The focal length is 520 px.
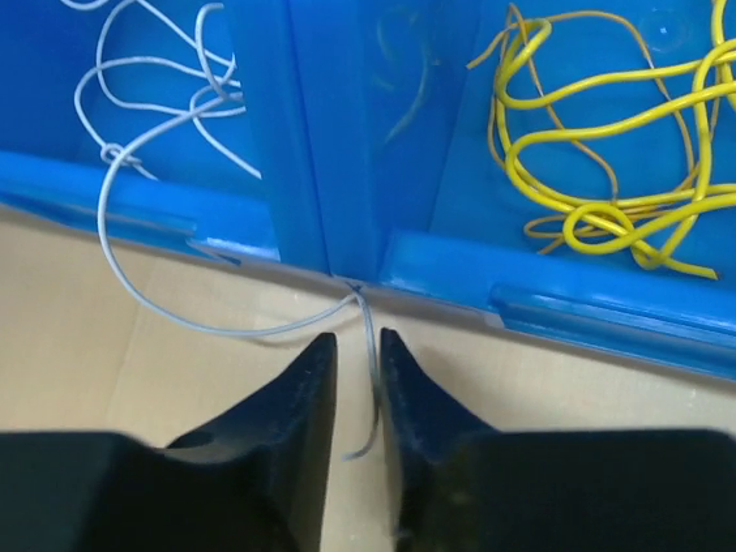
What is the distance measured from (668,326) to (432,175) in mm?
82

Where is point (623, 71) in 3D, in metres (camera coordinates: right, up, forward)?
(0.088, 0.071, 0.176)

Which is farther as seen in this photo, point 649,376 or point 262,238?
point 649,376

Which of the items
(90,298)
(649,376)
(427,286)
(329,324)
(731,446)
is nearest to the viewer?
(731,446)

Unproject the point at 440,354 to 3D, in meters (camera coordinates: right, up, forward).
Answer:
(0.024, -0.026, 0.172)

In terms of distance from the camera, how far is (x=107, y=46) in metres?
0.22

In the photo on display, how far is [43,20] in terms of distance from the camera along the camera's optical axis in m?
0.21

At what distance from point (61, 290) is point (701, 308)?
219 mm

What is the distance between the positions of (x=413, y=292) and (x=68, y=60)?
195 millimetres

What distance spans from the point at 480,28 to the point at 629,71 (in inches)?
2.22

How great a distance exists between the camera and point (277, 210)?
11.5 cm

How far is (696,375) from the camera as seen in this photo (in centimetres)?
15.5

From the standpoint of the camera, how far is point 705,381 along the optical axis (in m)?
0.15

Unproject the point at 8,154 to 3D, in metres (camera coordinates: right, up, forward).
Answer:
(-0.110, 0.037, 0.158)

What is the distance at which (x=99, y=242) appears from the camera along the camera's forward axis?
0.21 meters

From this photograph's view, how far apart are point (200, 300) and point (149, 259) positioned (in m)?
0.03

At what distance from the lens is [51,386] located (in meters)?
0.20

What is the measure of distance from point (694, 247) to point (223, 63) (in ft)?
0.61

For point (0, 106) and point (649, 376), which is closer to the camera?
point (649, 376)

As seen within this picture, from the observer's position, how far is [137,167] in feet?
0.67

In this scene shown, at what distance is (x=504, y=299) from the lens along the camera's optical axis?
0.385 ft

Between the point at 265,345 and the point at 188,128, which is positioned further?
the point at 188,128

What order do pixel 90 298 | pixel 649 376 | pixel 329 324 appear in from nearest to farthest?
pixel 649 376, pixel 329 324, pixel 90 298
